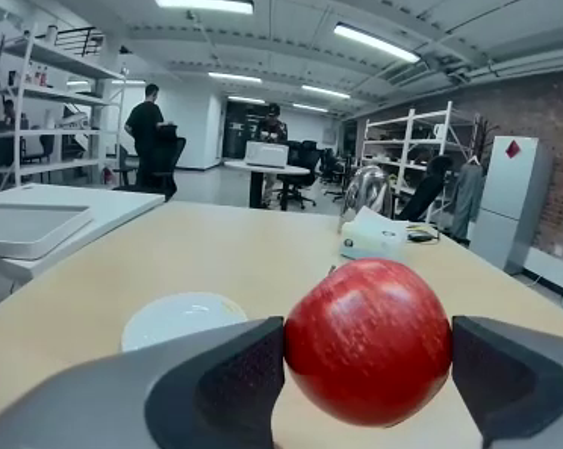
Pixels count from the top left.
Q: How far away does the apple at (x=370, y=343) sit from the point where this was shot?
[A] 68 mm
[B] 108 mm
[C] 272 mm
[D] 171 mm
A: A
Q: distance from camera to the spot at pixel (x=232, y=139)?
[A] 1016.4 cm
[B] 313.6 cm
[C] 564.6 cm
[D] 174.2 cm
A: C
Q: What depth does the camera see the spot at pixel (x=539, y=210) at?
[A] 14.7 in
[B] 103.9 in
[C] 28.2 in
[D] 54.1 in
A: D
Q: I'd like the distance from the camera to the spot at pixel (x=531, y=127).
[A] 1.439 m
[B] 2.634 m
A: A
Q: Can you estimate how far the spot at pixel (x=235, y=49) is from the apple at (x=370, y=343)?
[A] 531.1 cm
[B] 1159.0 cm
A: A
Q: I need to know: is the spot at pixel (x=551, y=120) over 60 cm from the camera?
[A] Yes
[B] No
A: A
